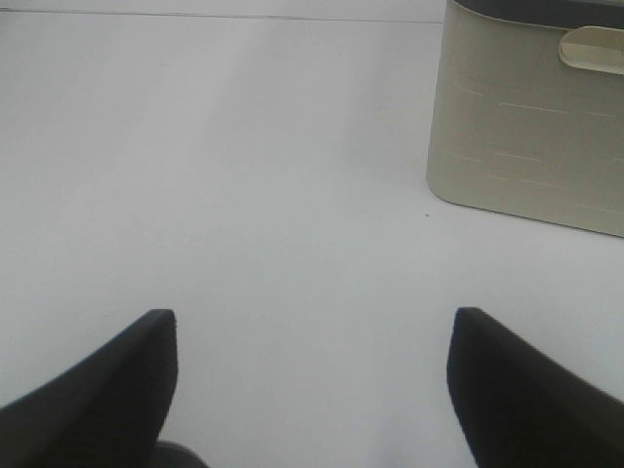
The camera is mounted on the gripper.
Q: Please tell me whether point column 252, row 342 or point column 367, row 61 is farther from the camera.
A: Point column 367, row 61
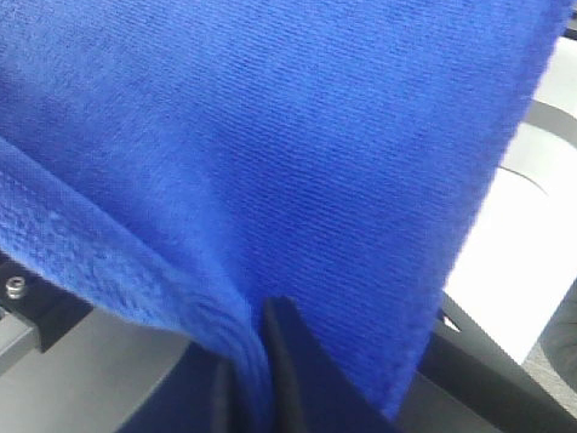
Q: Please tell me whether point column 199, row 360 or point column 464, row 285 is farther from the camera.
A: Point column 464, row 285
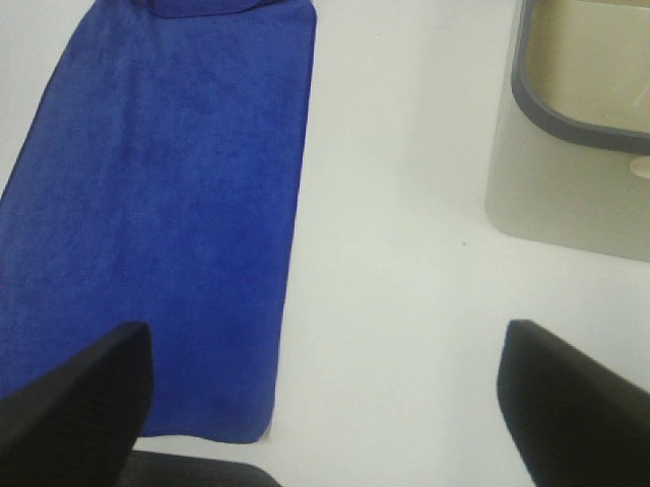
Q: Please tell me whether point column 537, row 358 or point column 281, row 451 is farther from the camera.
A: Point column 281, row 451
